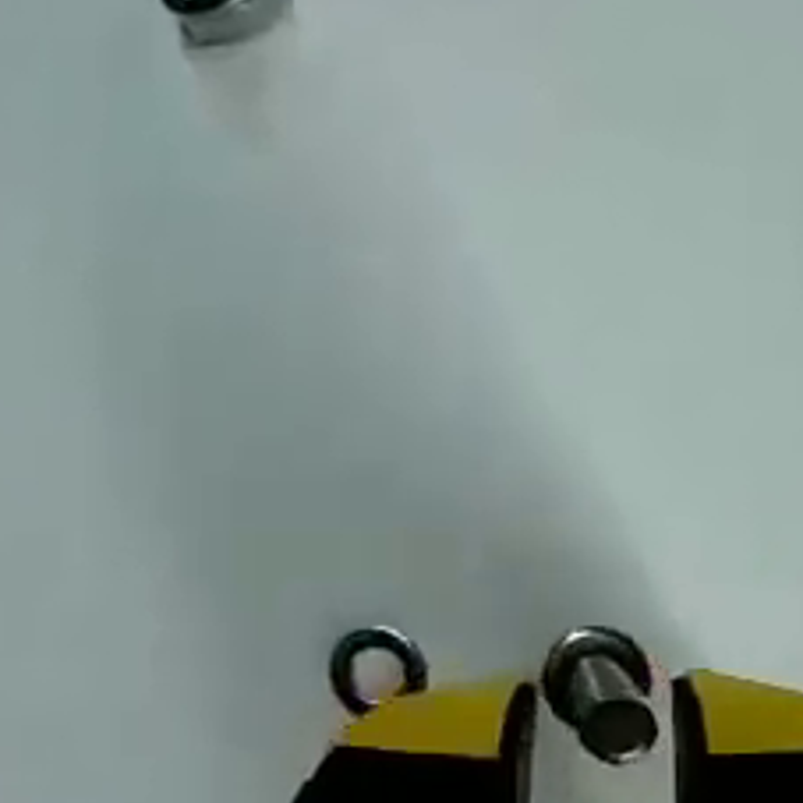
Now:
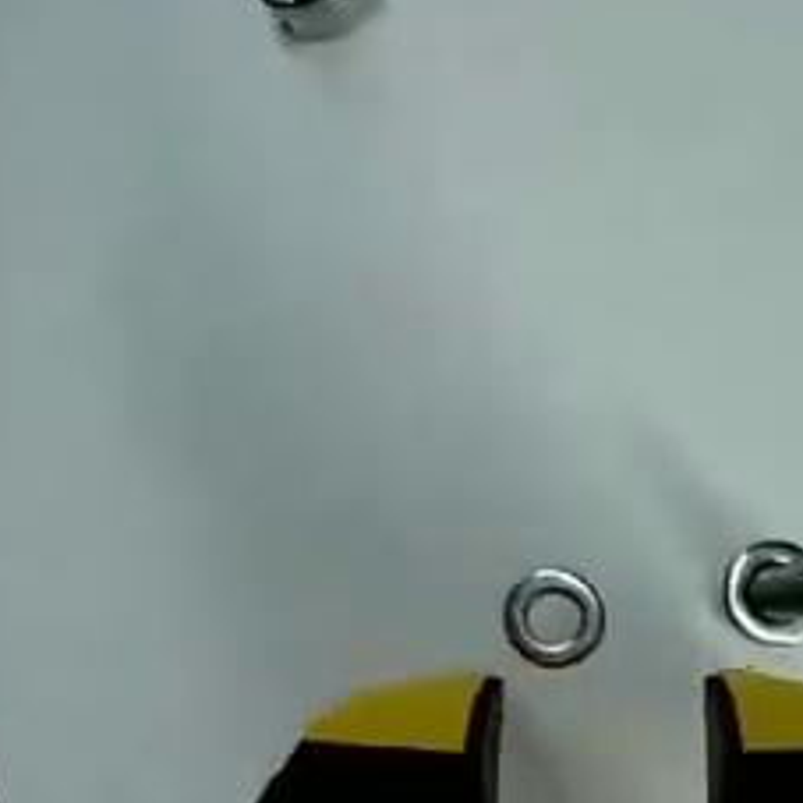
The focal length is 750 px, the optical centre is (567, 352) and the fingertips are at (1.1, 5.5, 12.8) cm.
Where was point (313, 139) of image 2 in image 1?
[203, 152]
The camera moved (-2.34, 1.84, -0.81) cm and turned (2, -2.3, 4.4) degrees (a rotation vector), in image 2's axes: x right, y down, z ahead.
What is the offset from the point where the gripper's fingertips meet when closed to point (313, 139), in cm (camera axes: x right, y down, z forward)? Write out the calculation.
Match in image 1: (203, 152)
Lens distortion: too large to triangulate
Depth by eye: about 18.7 cm
Right of the camera: about -6.8 cm
Down from the camera: about -5.7 cm
From the fingertips = (right, down, depth) - fingertips = (-6.8, -5.7, 18.7) - (1.1, 5.5, 12.8) = (-7.9, -11.2, 5.9) cm
Between the fingers? no
